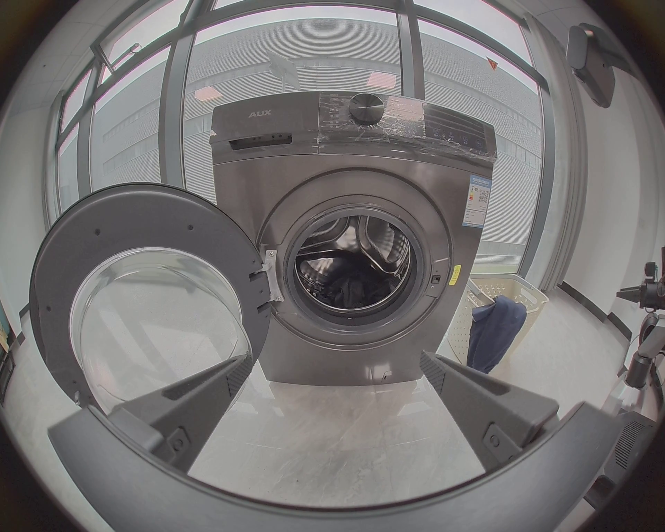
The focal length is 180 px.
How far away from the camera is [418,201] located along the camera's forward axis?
319 millimetres

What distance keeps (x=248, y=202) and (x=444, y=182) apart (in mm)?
379

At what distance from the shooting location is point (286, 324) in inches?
17.72

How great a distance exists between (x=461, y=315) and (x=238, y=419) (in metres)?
0.941

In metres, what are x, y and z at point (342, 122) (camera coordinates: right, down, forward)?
(0.018, -0.237, 0.251)

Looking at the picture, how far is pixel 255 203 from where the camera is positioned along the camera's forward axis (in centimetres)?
31.9

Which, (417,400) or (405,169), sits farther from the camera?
(417,400)

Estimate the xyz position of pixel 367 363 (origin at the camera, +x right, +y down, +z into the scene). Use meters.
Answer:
(0.111, 0.307, 0.511)

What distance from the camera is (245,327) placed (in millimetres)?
331

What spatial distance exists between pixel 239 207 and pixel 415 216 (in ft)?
1.150

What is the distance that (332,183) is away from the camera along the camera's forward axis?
310mm

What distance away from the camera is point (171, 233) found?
0.190 m

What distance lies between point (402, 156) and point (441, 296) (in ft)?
1.102

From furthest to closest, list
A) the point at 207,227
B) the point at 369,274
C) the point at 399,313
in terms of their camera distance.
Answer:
the point at 369,274 > the point at 399,313 > the point at 207,227

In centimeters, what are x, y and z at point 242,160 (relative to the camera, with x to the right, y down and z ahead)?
(-16.3, -19.2, 28.2)

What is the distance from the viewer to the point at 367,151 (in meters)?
0.276

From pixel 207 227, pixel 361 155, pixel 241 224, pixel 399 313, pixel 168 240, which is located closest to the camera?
pixel 168 240

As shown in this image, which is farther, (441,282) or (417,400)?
(417,400)

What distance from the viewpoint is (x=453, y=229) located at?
1.095 feet

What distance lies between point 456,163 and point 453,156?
0.66 inches

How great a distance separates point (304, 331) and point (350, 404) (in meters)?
0.337

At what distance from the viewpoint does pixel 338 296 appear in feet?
1.752

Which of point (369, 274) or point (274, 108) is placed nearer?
point (274, 108)
